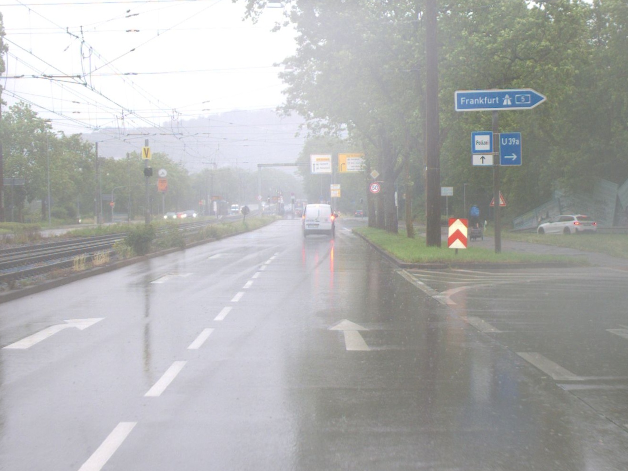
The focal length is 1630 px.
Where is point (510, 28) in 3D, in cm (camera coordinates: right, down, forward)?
(681, -713, 5635)

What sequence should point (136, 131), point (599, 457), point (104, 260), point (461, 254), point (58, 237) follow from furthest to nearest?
point (58, 237)
point (136, 131)
point (599, 457)
point (461, 254)
point (104, 260)

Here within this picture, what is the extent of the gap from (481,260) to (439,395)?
17.2 feet

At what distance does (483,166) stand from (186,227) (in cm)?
1627

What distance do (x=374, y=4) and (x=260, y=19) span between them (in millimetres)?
6690

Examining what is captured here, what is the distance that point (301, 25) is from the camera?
6341 cm

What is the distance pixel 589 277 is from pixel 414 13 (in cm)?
2244

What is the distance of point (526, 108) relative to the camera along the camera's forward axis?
44.5 meters

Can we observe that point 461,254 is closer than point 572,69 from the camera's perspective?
Yes

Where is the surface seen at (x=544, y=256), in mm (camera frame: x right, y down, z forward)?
(6049, 543, 42562)

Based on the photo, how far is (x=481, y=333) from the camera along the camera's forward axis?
4144 centimetres

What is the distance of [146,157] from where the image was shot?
5145cm

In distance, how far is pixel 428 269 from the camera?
4091cm

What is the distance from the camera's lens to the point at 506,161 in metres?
44.6

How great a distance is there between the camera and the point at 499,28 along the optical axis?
56.4 meters

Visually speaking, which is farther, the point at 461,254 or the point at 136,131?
the point at 136,131

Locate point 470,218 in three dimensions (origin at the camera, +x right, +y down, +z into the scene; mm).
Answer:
(3999, -415, 41419)

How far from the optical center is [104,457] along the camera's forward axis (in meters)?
9.87

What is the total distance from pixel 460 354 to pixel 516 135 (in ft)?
22.6

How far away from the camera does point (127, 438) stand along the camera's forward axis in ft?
35.4

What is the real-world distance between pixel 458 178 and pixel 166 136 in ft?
36.3

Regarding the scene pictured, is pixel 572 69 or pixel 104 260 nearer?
pixel 104 260

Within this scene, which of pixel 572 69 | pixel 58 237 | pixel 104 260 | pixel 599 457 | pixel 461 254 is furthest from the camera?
pixel 58 237
